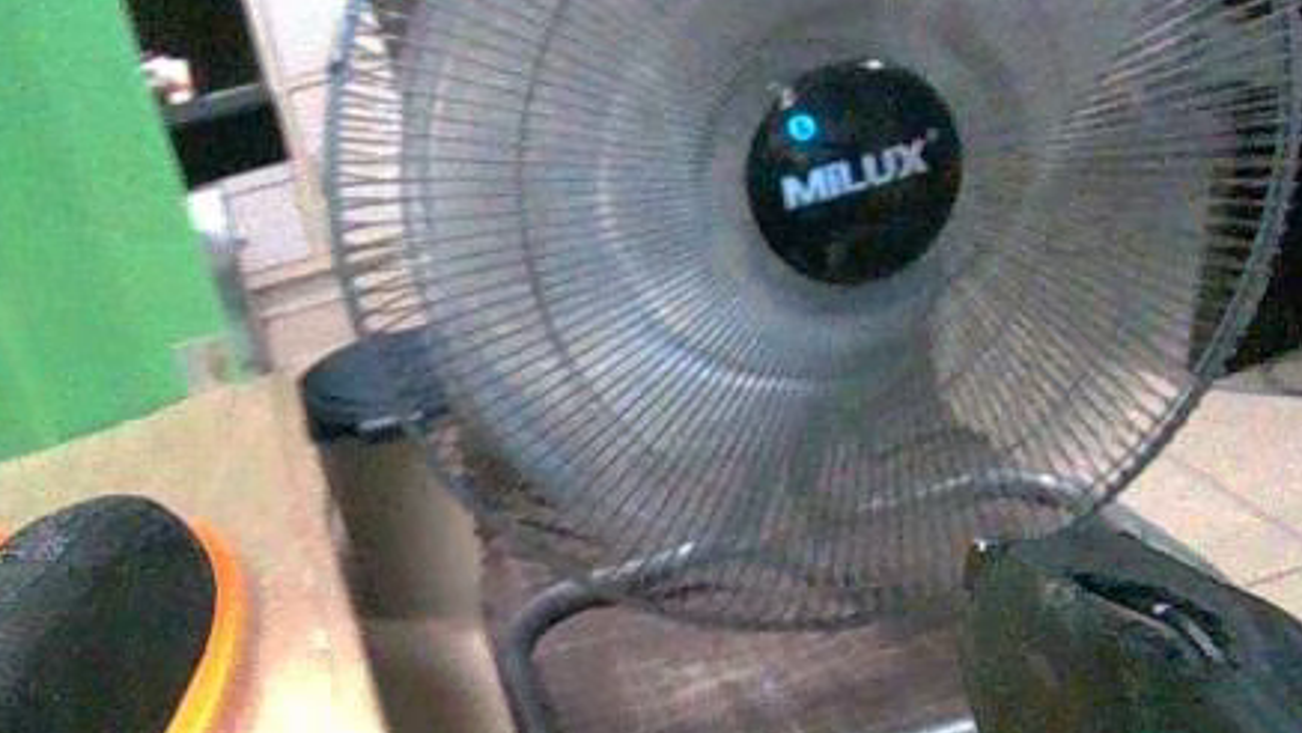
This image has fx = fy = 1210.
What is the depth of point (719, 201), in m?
0.492
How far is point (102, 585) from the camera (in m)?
0.082
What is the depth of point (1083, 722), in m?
0.082
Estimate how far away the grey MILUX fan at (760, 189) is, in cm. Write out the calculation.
True span ≈ 39.1 cm
Endpoints: (329, 189), (1288, 189)
Apparent span = 1288 - 329 = 959 px
Depth = focal length × true span / apparent span = 1210 × 39.1 / 959 = 49.3 cm
